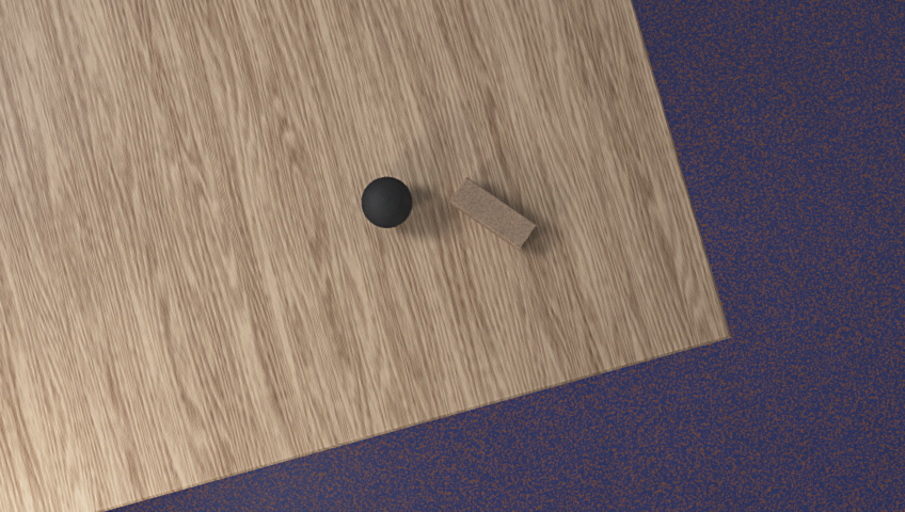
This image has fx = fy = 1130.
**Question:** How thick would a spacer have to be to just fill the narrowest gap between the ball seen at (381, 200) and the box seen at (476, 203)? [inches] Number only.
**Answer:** 1

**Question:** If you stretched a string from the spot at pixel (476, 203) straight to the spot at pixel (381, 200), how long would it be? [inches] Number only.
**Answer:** 3

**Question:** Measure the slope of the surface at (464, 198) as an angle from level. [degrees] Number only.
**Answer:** 0

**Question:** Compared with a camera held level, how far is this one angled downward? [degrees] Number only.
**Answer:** 85

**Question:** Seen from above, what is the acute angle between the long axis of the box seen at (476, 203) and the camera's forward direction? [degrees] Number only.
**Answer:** 55

